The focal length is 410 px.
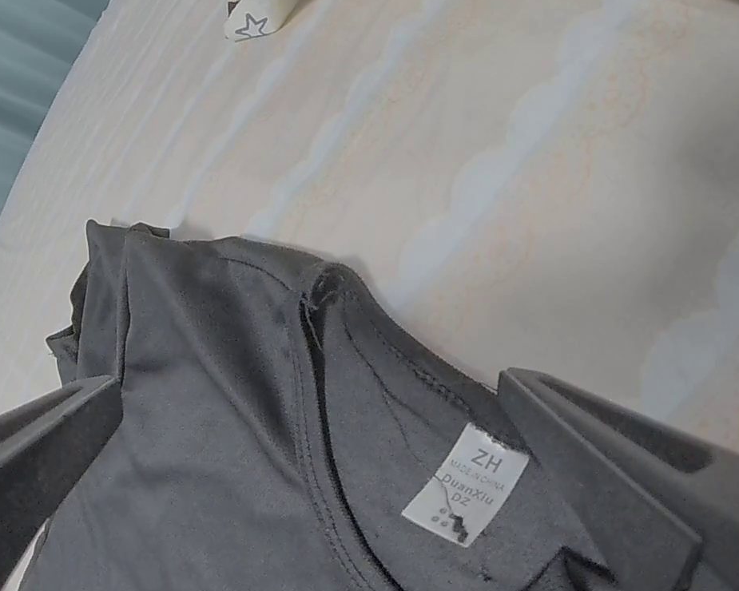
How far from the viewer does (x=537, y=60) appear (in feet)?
0.41

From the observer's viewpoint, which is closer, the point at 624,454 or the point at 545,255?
the point at 624,454

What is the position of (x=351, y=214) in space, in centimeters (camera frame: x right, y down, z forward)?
(-0.7, -3.2, 16.3)

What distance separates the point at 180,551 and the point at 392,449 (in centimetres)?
13.2

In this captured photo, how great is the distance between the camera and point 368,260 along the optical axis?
0.509 feet

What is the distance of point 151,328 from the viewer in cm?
20.8

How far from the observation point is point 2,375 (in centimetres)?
49.9

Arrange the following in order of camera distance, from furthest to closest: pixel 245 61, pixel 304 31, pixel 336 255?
pixel 245 61 > pixel 304 31 > pixel 336 255

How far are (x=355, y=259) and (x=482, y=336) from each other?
5.6 centimetres

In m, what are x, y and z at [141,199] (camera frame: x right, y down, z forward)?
(-0.177, -0.068, 0.287)

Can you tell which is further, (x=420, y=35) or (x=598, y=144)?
(x=420, y=35)

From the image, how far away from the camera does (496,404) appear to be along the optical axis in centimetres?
11.8

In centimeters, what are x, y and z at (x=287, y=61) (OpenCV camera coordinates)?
(-4.5, -13.1, 20.6)

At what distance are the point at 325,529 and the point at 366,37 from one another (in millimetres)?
205

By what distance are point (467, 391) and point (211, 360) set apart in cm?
10.9

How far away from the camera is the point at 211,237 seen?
0.22 metres

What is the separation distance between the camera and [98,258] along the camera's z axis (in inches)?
10.83

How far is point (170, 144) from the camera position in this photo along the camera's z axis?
0.901 ft

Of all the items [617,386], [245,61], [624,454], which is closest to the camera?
[624,454]

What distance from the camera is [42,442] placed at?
0.06 meters

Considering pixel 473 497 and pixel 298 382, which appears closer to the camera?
pixel 473 497

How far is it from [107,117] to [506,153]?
1.608 ft

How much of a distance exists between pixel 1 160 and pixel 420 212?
168.5 centimetres
